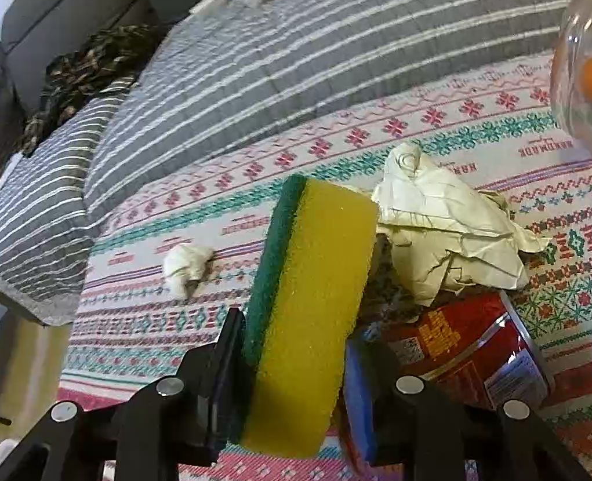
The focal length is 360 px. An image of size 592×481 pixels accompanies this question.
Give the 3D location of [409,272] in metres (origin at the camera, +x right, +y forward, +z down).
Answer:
(0.045, 0.139, 0.013)

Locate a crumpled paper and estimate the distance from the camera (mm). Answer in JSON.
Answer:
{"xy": [447, 231], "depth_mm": 120}

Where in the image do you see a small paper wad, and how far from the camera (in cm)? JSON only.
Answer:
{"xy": [186, 263], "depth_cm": 23.9}

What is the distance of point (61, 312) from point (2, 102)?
0.647m

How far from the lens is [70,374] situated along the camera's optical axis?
0.865 feet

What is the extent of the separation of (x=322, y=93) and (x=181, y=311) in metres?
0.204

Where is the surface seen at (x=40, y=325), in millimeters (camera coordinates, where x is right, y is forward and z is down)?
(-841, 937, 287)

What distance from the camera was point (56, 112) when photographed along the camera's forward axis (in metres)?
0.563

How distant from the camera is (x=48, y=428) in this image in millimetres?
54

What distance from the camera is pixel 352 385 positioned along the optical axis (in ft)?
0.281

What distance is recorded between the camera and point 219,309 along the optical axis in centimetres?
22.7

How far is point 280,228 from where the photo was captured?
0.100 m

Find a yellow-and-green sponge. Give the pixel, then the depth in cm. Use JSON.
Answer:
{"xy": [306, 305], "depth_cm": 9.9}

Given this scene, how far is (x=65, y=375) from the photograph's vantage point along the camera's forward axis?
269 millimetres

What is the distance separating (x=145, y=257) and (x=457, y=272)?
255 mm

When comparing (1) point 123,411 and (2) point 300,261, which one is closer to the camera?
(1) point 123,411

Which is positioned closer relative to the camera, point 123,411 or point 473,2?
point 123,411

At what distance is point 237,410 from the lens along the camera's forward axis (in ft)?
0.304

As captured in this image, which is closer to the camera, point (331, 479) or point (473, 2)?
point (331, 479)

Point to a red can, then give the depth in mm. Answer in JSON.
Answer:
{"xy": [471, 353], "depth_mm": 118}
